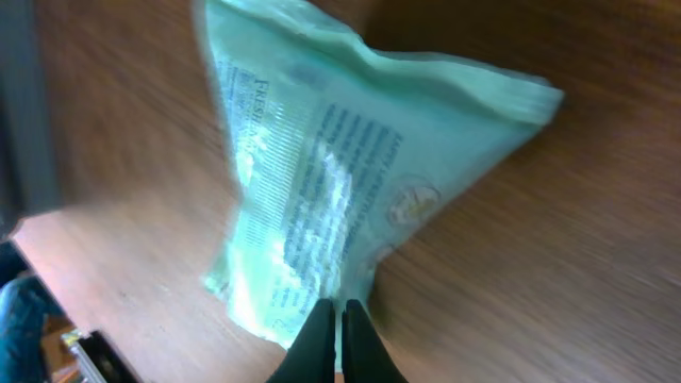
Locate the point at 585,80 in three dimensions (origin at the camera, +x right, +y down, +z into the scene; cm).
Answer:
(5.8, -2.6, 8.0)

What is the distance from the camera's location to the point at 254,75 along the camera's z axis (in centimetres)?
11.3

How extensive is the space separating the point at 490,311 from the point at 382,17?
98mm

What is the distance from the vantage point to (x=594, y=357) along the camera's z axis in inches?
3.78

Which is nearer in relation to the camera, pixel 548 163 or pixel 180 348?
pixel 548 163

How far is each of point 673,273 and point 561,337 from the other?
33mm

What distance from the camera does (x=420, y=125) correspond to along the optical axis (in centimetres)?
9.5

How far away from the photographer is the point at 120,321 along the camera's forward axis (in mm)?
333

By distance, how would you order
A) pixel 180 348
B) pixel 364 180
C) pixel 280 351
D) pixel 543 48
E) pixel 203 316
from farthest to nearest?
pixel 180 348
pixel 203 316
pixel 280 351
pixel 364 180
pixel 543 48

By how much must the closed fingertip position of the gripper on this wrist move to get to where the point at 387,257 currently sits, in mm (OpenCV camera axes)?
(19, -10, 32)

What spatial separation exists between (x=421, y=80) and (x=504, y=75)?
0.068 feet

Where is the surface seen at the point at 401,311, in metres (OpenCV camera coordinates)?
(0.024, 0.046, 0.130)

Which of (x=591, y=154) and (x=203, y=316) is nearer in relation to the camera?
(x=591, y=154)

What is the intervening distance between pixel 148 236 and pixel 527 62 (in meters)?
0.245

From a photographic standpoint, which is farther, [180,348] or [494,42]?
[180,348]

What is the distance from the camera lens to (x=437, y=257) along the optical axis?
11.5cm

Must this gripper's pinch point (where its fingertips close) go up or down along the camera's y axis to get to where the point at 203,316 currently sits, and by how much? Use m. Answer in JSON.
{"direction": "down", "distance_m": 0.048}

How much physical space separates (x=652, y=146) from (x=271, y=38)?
105 mm

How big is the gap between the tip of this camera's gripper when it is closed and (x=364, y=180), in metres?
0.040

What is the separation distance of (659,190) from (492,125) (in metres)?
0.039

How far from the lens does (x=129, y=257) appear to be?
272 millimetres

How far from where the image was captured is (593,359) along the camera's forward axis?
96 mm

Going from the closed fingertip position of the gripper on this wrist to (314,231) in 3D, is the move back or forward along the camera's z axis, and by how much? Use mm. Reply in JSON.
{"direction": "forward", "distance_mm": 21}

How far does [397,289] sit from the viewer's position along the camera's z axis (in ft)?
0.423

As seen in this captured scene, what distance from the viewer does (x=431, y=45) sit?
9.8cm

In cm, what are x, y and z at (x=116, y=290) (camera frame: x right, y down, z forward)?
(-20.2, 9.2, 31.3)

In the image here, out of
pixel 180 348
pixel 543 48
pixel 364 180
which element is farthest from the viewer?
pixel 180 348
